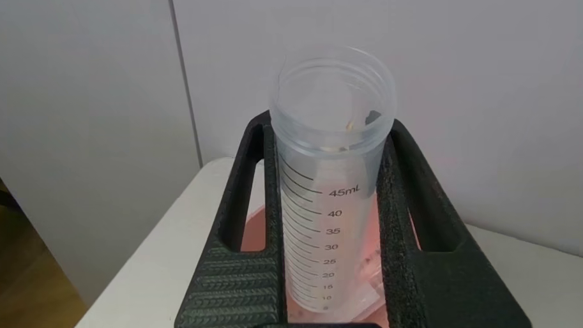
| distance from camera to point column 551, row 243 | 13.9 inches |
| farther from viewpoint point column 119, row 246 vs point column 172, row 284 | Point column 119, row 246 |
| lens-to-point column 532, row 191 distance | 12.8 inches |
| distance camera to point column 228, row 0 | 12.0 inches |
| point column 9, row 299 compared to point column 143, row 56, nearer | Point column 143, row 56 |
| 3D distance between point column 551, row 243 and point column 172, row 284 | 12.5 inches |
